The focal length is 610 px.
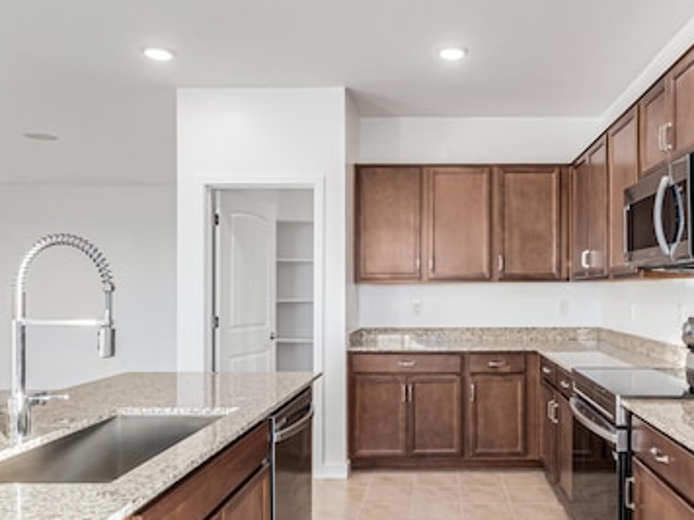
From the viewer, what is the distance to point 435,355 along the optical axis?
4294 millimetres

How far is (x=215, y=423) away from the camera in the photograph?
6.39ft

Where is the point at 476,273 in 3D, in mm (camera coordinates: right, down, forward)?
(999, 106, 4534)

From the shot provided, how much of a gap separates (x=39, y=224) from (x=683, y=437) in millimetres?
9361

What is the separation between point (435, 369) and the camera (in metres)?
4.29

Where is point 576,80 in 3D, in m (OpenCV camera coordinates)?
(1.53, -1.20, 3.93)

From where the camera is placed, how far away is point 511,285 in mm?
4806

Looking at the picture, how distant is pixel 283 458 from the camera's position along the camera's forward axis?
236 cm

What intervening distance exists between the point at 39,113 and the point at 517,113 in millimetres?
3866

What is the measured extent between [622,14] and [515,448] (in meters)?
2.88

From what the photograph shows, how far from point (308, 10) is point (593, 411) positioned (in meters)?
2.35

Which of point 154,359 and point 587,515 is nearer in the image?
point 587,515

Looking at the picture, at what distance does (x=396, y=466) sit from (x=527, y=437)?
969 millimetres

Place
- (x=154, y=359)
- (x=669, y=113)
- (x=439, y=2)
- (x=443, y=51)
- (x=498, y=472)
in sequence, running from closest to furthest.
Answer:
1. (x=669, y=113)
2. (x=439, y=2)
3. (x=443, y=51)
4. (x=498, y=472)
5. (x=154, y=359)

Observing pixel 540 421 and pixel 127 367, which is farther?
pixel 127 367

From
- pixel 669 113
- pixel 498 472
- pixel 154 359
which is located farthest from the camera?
pixel 154 359

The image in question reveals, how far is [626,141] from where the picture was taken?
298 centimetres

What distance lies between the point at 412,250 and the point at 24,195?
688cm

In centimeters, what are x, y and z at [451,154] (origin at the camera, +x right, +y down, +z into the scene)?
(86, -85, 488)

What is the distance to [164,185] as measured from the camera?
8.94 meters

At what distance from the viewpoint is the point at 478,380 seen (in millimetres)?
4245

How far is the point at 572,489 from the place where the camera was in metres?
2.91

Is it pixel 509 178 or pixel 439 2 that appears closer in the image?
pixel 439 2
